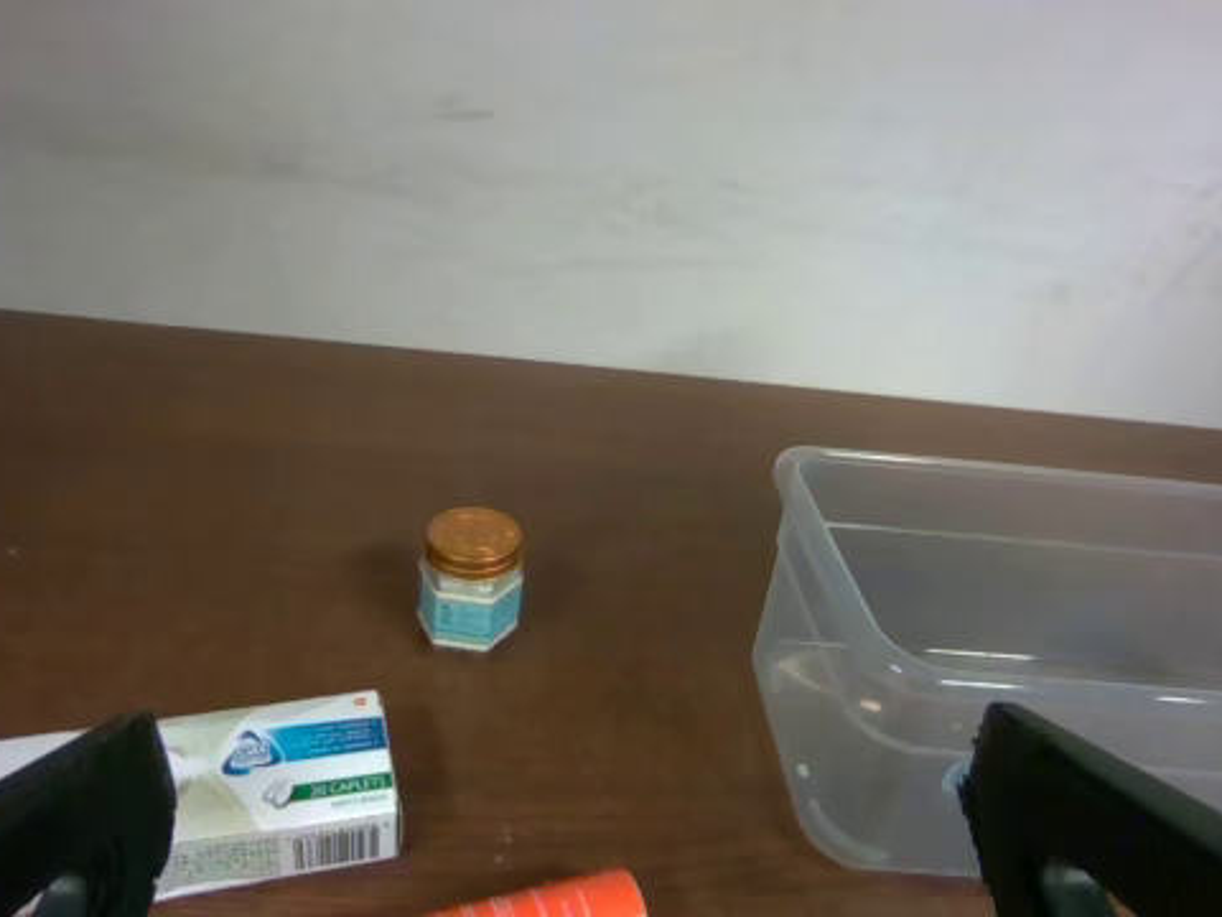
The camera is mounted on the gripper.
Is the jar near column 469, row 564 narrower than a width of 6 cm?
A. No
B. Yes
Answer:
B
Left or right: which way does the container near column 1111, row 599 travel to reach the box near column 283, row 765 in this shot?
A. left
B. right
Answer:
A
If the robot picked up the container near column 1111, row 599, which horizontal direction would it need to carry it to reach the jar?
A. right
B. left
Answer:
B
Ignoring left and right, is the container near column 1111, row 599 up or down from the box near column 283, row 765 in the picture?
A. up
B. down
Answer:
A
